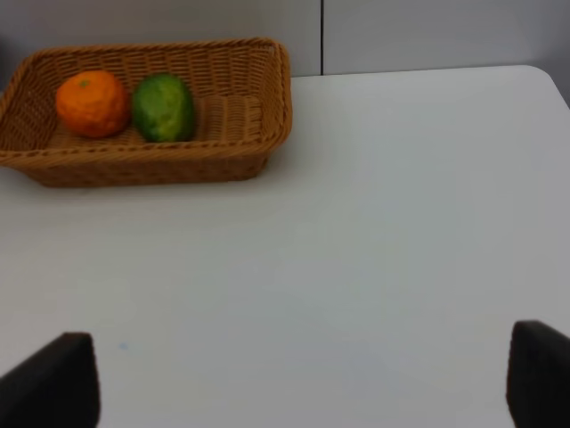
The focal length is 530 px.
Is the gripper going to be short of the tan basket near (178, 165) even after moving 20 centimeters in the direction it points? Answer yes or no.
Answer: Yes.
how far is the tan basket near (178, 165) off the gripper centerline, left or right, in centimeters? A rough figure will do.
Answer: Left by 10 centimeters.
